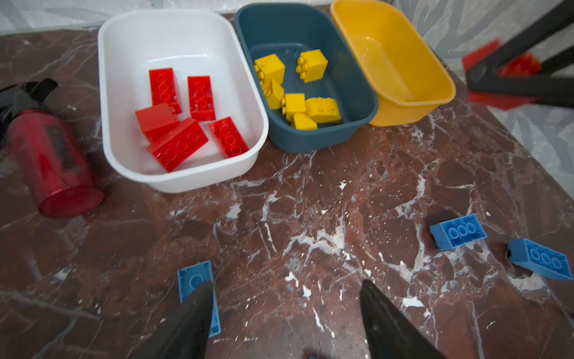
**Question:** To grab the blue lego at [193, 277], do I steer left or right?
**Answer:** left

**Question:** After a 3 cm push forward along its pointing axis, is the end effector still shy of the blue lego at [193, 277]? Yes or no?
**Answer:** Yes

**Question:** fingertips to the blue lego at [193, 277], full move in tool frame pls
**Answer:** Left: 9.3 cm, then down: 9.0 cm, then forward: 8.3 cm

